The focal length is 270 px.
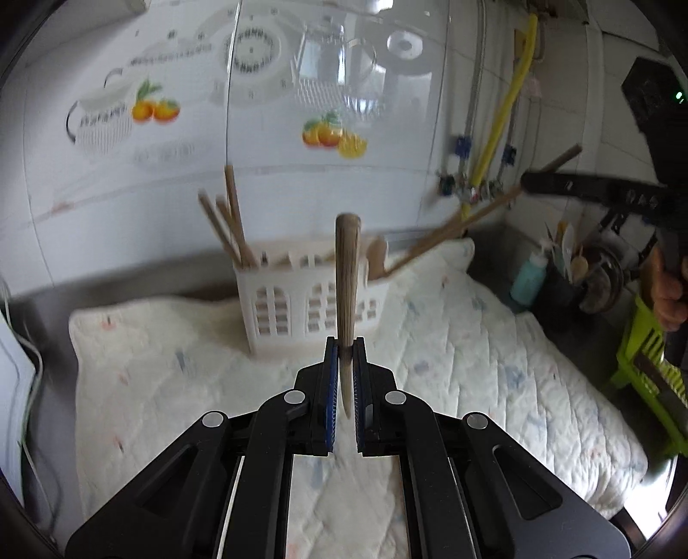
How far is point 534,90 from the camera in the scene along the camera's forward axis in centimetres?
37.0

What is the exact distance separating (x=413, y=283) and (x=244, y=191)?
346 millimetres

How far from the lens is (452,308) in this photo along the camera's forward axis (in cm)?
47.3

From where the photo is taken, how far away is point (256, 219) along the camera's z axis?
1.141ft

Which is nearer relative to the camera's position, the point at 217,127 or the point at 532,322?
the point at 217,127

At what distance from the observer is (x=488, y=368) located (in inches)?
13.78

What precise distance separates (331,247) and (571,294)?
1.661ft

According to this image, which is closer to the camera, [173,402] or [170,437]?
[170,437]

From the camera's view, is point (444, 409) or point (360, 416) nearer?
point (360, 416)

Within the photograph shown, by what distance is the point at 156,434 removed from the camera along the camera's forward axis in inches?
8.04

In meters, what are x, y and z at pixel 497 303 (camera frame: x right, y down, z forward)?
(0.319, 0.054, 0.495)

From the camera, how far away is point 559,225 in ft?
1.52

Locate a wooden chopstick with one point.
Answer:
(346, 275)

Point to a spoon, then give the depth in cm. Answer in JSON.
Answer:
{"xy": [377, 258], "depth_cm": 36.0}

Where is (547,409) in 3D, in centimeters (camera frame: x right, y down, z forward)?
(30.1, 19.8, 27.5)

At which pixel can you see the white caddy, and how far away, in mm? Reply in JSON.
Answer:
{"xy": [310, 301], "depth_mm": 304}

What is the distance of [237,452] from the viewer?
0.06 m

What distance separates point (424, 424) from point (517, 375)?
38.2 centimetres

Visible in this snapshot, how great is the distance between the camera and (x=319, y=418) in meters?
0.07

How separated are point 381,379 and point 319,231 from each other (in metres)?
0.34

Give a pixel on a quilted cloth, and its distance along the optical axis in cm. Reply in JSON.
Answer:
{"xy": [473, 353], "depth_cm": 37.8}
